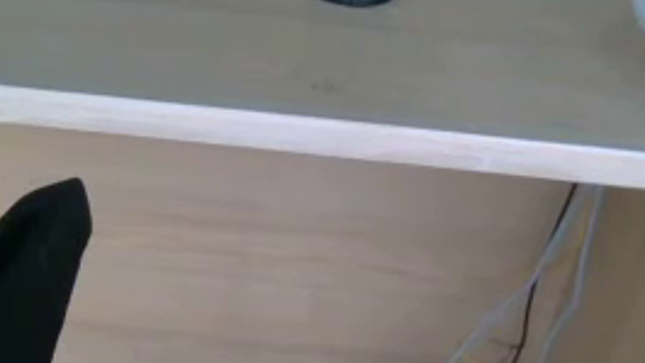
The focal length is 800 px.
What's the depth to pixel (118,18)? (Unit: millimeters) 389
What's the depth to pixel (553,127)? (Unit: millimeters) 342
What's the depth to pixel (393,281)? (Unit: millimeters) 930
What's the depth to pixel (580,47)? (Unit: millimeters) 406
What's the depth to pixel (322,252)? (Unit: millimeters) 917
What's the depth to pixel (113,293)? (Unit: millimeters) 983
